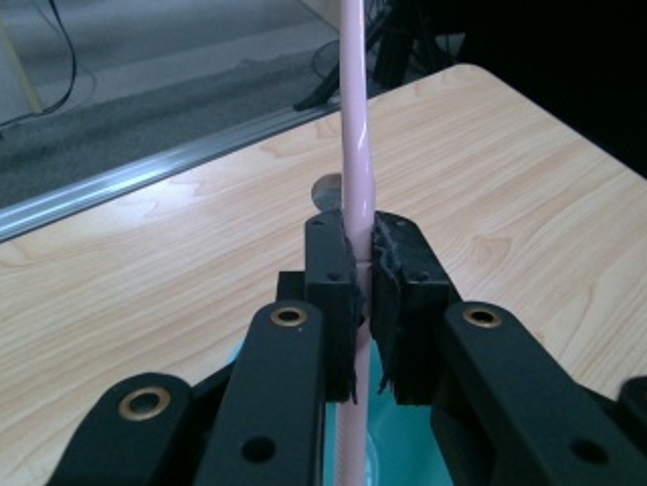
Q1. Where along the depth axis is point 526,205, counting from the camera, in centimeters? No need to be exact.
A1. 37

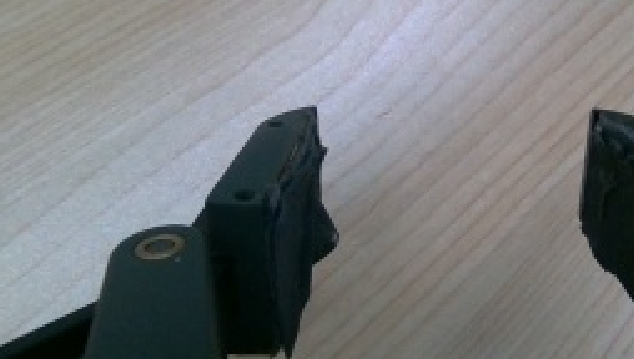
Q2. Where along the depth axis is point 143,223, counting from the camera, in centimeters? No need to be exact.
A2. 13

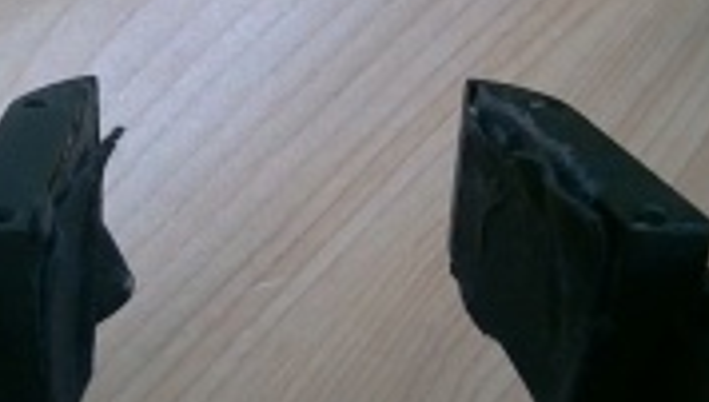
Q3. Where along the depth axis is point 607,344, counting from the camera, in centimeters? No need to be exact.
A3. 8

